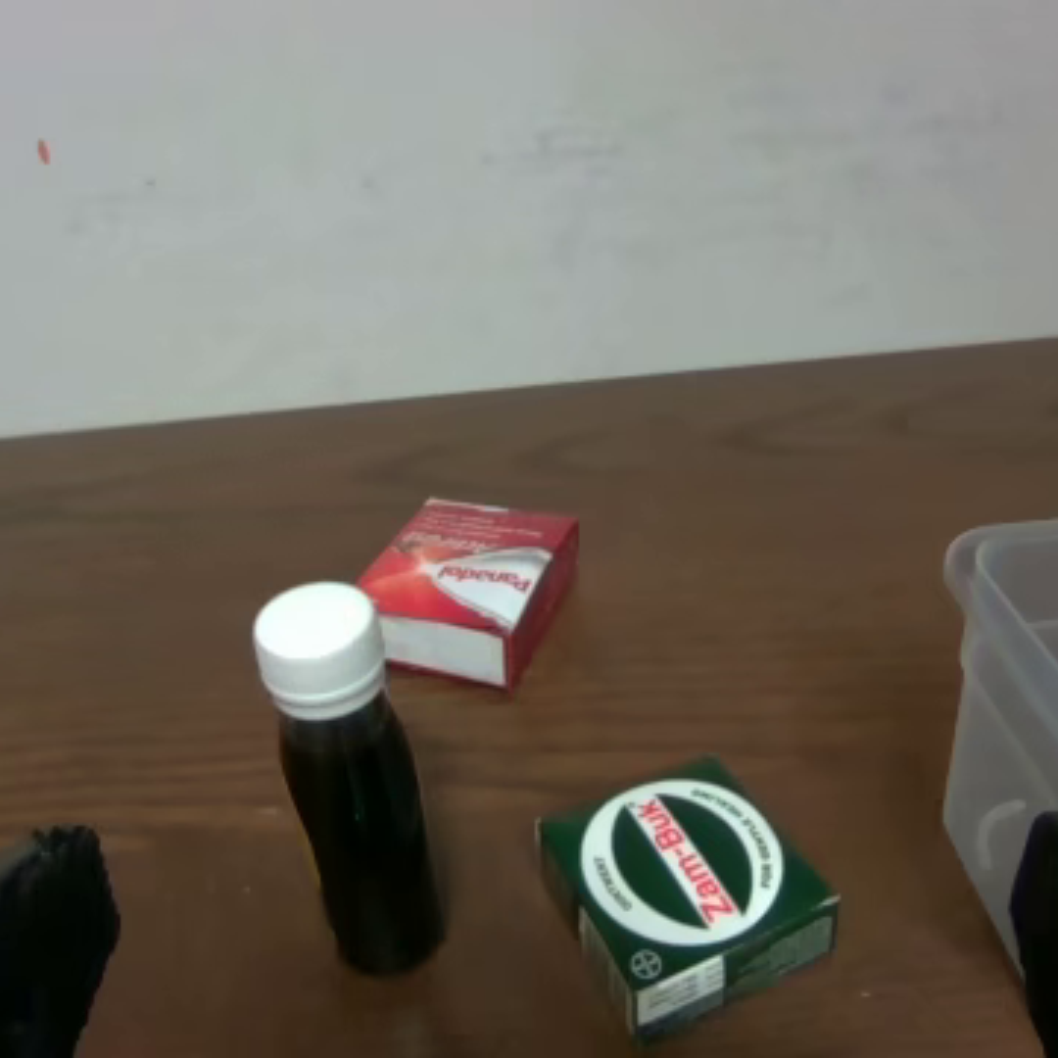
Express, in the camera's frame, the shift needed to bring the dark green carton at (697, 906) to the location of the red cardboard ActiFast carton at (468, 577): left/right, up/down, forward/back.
left 70 mm, up 80 mm, forward 126 mm

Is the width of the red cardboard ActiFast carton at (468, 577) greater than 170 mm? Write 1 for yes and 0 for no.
0

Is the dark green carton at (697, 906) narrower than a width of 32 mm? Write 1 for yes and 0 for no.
0

